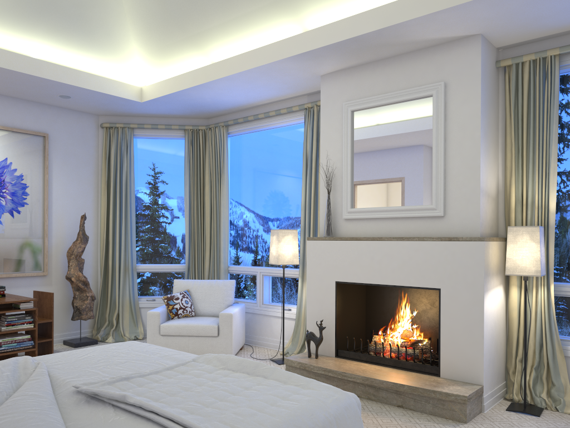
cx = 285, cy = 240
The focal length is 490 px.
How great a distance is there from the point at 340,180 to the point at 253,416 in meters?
2.72

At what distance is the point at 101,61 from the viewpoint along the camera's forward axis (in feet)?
15.3

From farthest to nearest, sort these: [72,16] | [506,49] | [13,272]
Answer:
1. [13,272]
2. [72,16]
3. [506,49]

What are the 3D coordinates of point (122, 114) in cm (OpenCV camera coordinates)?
(-181, -140, 550)

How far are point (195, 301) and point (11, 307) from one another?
5.21ft

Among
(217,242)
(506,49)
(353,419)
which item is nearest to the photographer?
(353,419)

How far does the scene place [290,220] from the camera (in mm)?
4988

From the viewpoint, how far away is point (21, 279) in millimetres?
4928

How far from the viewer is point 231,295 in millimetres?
4894

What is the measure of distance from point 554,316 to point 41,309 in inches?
170

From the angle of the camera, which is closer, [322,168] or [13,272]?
[322,168]

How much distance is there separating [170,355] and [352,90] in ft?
8.46

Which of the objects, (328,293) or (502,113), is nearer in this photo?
(502,113)

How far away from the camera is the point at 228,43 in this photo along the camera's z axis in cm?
421

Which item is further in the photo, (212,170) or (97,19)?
(212,170)

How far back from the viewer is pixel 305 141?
184 inches

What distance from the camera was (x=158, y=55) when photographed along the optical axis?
4.67m

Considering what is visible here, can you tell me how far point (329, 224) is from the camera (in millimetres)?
4017

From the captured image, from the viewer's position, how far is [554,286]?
11.1 feet

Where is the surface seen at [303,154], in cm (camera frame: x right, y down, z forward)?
(18, -82, 468)

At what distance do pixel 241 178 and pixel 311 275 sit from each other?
179 cm

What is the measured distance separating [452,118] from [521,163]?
0.58m

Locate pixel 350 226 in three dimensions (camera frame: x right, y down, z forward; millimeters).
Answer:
(528, -113, 3976)
